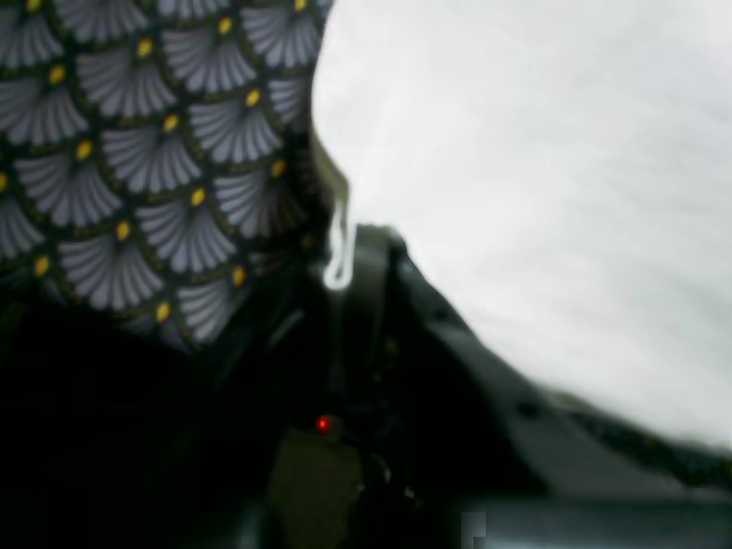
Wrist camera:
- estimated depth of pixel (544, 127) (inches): 6
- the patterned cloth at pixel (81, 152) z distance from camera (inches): 5
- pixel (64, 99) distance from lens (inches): 5
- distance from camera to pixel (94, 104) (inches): 5
